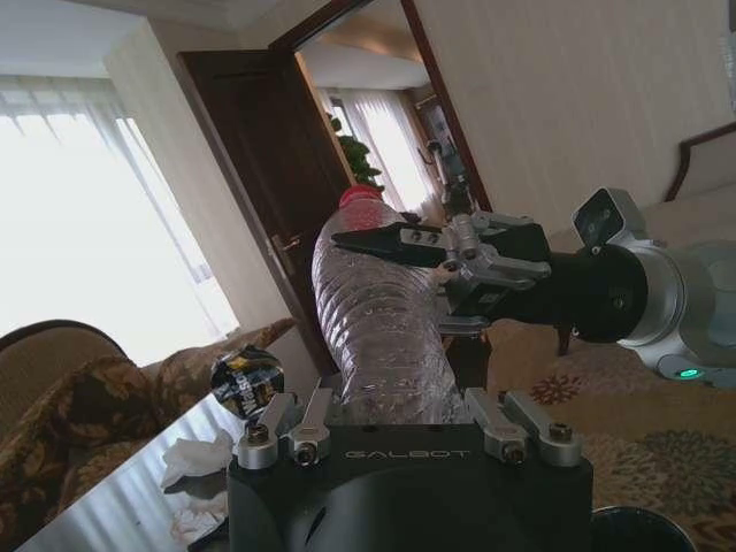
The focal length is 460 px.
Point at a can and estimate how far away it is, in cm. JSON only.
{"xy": [248, 381], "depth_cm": 61.8}
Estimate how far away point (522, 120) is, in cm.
230.7
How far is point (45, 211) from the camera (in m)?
2.41
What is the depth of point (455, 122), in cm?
245.2
